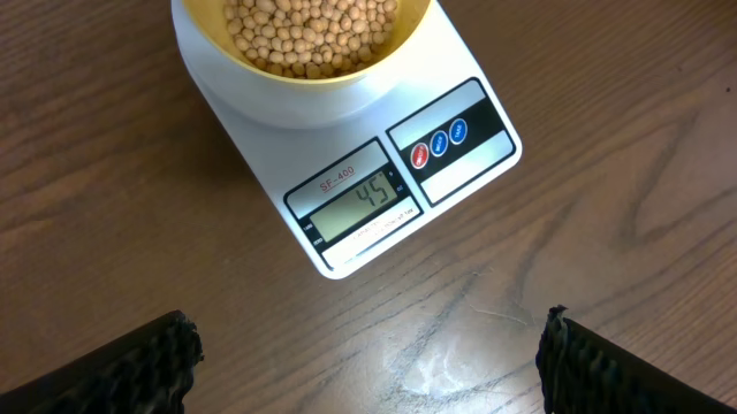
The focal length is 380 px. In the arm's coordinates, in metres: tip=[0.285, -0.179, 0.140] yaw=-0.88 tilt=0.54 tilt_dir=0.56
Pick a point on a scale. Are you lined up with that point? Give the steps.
Scale: pixel (462, 137)
Going straight down, the gripper lands at: (351, 276)
Gap right in the image ≈ 0.067 m
Gap up in the image ≈ 0.087 m
Image right, in the arm's axes = (cos(yaw), sin(yaw)) = (cos(-0.88), sin(-0.88)) = (0.637, -0.771)
Image up, in the arm's axes = (-sin(yaw), cos(yaw)) = (0.771, 0.637)
Move = gap right × image right + gap up × image up = 0.067 × (0.637, -0.771) + 0.087 × (0.771, 0.637) = (0.110, 0.004) m
New position = tip + move = (0.285, -0.179) + (0.110, 0.004) = (0.395, -0.175) m
Distance to move = √(0.110² + 0.004²) = 0.110 m
Lined up (within 0.02 m)? 0.110 ≥ 0.02, so no
